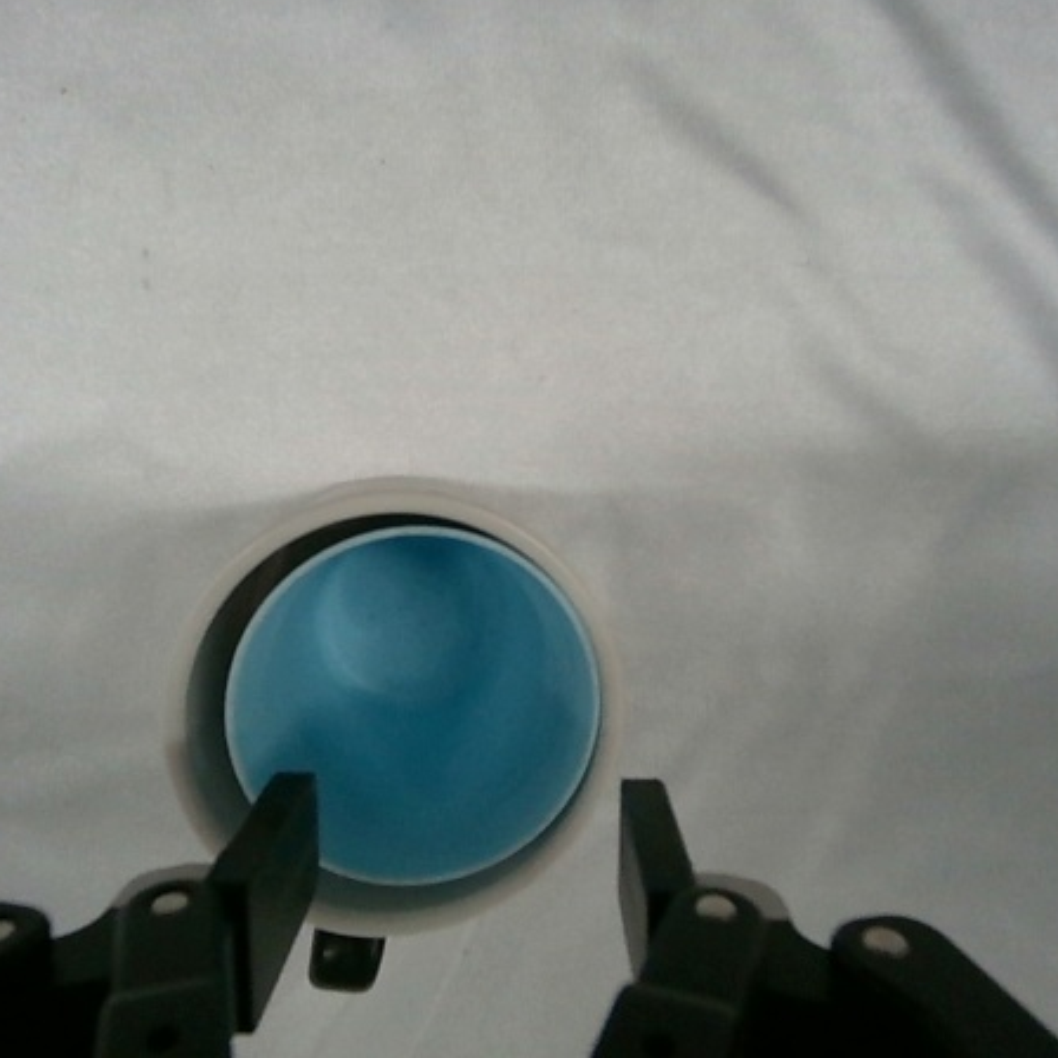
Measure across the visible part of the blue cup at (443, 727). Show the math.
True span ≈ 7.5 cm
Edge pixels: (282, 585), (550, 823)
Apparent span = √((550 − 282)² + (823 − 585)²) = 358 px
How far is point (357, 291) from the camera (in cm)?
25.8
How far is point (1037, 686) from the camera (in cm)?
30.0
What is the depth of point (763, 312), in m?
0.28
